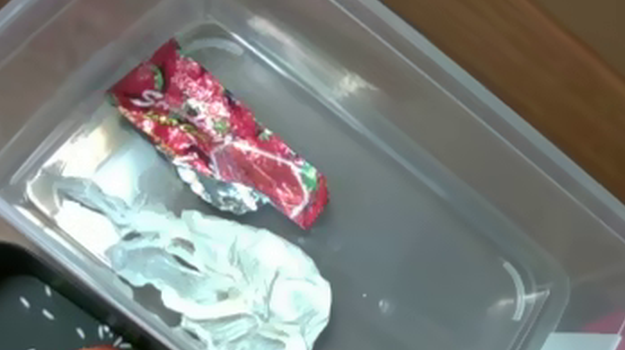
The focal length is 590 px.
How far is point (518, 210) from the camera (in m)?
0.355
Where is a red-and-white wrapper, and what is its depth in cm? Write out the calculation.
Pixel: (218, 144)
Endpoints: (137, 68), (310, 225)
Size in pixels = √((310 - 137)² + (225 - 68)²) = 234 px
Physical size ≈ 13.7 cm
Depth = focal length · physical size / size in pixels = 590 · 13.7 / 234 = 34.5 cm
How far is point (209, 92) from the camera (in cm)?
35.2
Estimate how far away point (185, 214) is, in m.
0.311
